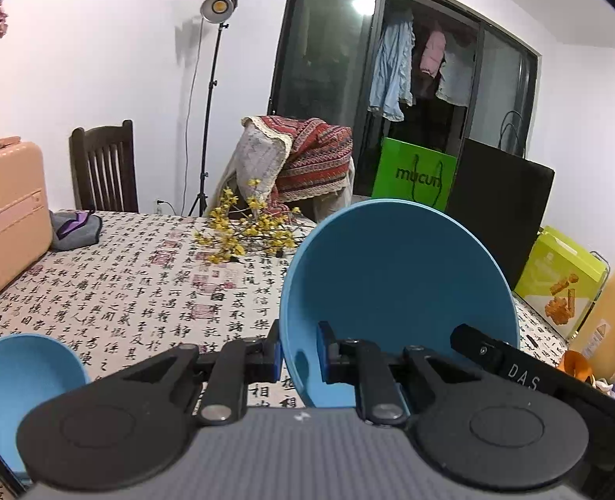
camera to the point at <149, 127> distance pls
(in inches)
50.8 inches
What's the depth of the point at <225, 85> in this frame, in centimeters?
159.7 centimeters
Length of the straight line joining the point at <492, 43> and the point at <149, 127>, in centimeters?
284.8 centimeters
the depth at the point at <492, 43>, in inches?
69.1 inches
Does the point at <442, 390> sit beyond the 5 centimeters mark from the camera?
yes
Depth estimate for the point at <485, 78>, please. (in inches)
75.8 inches
